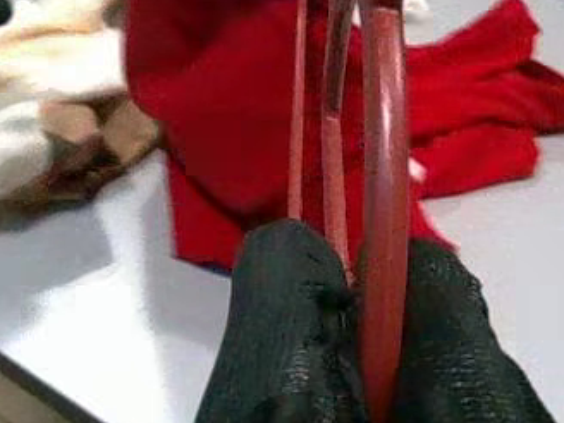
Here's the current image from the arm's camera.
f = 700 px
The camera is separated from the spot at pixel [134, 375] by 30.0 cm.
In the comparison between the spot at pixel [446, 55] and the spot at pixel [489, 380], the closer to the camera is the spot at pixel [489, 380].
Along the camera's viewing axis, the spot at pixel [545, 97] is 49.5 cm out.
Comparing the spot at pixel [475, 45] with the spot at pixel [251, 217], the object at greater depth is the spot at pixel [475, 45].
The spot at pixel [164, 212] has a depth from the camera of 38.0 cm.
